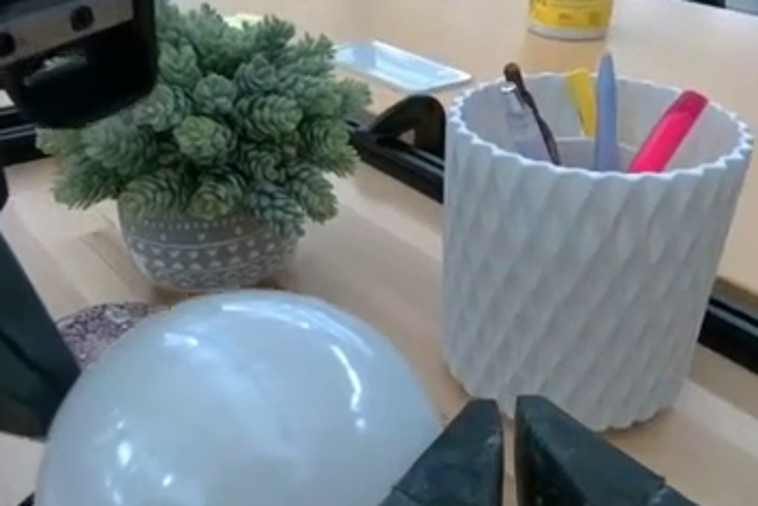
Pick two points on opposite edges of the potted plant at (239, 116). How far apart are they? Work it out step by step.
Actual span ≈ 13.4 cm
Edge pixels: (125, 239), (312, 38)
Span in the image = √((312 − 125)² + (239 − 38)²) = 275 px
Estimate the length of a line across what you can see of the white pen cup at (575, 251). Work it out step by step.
Actual span ≈ 10.4 cm
Edge pixels: (443, 227), (713, 276)
Span in the image = √((713 − 443)² + (276 − 227)²) = 274 px
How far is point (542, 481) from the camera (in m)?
0.088
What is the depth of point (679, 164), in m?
0.284
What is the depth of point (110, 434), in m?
0.094
